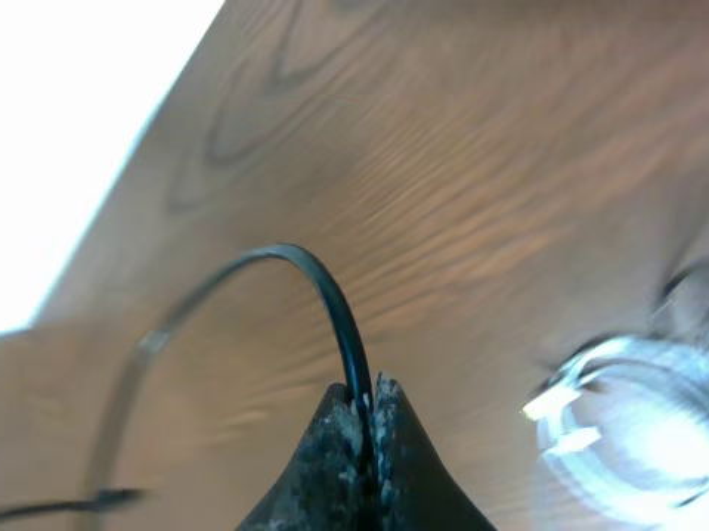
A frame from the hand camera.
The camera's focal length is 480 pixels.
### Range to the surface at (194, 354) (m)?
0.557 m

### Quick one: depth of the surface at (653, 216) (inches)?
10.9 in

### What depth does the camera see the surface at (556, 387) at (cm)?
32.1 cm

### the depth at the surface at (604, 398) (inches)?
12.0 in

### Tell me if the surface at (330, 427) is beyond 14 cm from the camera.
no

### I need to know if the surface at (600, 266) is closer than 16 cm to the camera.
no

